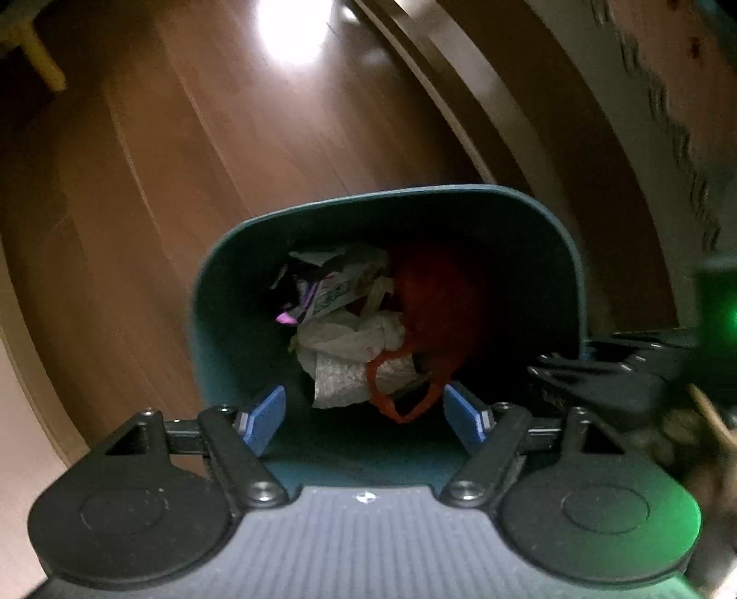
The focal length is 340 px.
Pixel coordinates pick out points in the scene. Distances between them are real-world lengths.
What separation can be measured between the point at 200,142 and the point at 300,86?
0.659 ft

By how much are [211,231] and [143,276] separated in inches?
5.51

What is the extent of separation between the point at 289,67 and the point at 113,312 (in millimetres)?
533

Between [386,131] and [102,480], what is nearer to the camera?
[102,480]

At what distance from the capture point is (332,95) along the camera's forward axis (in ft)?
1.700

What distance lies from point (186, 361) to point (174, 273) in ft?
0.461

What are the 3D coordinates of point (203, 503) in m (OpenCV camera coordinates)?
(-0.034, 0.036, 0.053)

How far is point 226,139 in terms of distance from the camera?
49.6 centimetres

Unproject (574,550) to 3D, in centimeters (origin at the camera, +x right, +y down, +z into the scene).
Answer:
(3.2, 3.9, 4.1)

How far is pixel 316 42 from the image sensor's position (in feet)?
1.683

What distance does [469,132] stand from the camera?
0.527 m

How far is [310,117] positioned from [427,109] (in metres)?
0.203

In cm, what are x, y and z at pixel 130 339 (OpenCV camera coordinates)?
(-40.6, 4.2, 46.3)

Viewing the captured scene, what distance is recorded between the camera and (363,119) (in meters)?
0.521

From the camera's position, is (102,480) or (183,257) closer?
(102,480)

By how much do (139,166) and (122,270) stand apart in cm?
19.2

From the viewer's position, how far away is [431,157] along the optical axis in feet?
1.728

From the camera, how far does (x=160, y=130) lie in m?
0.482

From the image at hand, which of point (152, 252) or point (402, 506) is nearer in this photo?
point (402, 506)

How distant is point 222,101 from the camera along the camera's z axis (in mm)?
496

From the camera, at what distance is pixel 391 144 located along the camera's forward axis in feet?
1.712
